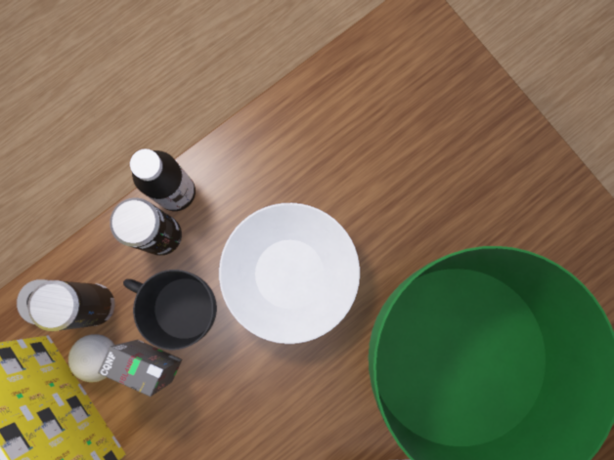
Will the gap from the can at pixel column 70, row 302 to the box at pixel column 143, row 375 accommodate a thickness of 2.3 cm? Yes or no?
Yes.
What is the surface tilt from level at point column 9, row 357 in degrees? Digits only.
90
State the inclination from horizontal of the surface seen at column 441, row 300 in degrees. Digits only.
0
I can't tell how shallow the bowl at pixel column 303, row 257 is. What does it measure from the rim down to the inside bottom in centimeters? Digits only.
5.0
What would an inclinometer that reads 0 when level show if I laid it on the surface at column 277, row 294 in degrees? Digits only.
0
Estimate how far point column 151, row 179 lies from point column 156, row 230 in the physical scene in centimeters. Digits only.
5.5
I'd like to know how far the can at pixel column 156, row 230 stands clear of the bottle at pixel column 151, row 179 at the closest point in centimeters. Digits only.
0.7
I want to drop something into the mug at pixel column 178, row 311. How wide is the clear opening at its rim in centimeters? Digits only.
8.8
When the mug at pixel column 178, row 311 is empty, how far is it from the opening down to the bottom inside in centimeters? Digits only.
7.1
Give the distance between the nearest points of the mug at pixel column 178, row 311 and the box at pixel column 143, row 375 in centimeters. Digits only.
1.3
